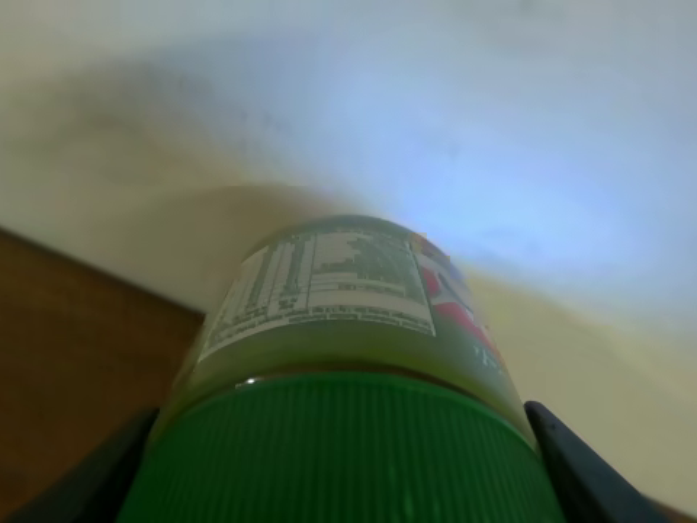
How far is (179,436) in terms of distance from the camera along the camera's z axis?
6.6 cm

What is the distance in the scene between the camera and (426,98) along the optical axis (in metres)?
0.14

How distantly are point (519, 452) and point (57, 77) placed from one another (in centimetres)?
20.7

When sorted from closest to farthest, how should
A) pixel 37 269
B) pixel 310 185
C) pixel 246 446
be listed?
1. pixel 246 446
2. pixel 310 185
3. pixel 37 269

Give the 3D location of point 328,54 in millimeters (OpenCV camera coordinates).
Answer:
(-6, -62, 140)

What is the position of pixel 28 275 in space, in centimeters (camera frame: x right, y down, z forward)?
(-18.2, 0.8, 25.8)

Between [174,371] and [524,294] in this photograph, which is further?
[174,371]

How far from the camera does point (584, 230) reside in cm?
15.7

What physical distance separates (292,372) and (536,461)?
0.121 feet

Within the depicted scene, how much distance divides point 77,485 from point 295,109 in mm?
127

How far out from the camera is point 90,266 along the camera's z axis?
0.27 metres

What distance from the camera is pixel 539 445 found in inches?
2.91

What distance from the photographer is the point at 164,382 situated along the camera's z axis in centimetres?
24.0

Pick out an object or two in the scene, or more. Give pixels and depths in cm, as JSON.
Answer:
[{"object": "round plastic bottle", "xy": [333, 297], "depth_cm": 8.0}]

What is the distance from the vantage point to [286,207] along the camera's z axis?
0.631 ft

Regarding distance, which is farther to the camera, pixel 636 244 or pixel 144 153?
pixel 144 153

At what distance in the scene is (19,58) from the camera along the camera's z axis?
7.11 inches

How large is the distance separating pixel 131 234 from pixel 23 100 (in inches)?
3.04
